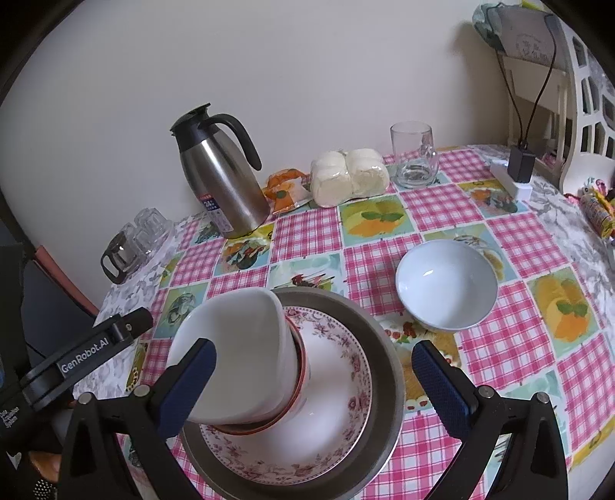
<question>If you measured from the camera, would the surface at [190, 402] or the surface at [357, 432] be closer? Reply in plain English.</question>
<answer>Pretty sure it's the surface at [190, 402].</answer>
<question>Find the depth of the surface at [190, 448]. I need it in mm. Reply in plain English.</question>
<answer>It's 164 mm away.</answer>
<question>The surface at [444, 126] — depth, in mm? Reply in plain English.</question>
<answer>Its depth is about 463 mm.</answer>
<question>Depth reading at the surface at [481, 287], in mm? Reply in plain English.</question>
<answer>Close to 210 mm.</answer>
<question>Can you tell how far the surface at [349, 420] is from the camera, in mm? Reply in plain English.</question>
<answer>169 mm.</answer>
<question>From the camera's point of view, is the surface at [238, 425] more than 80 mm away? Write 1 for yes and 0 for no.</question>
<answer>1</answer>
<question>What's the 3D distance the surface at [481, 287] to the surface at [349, 420], in mm? Reply in plain English.</question>
<answer>Best guess: 192 mm.</answer>
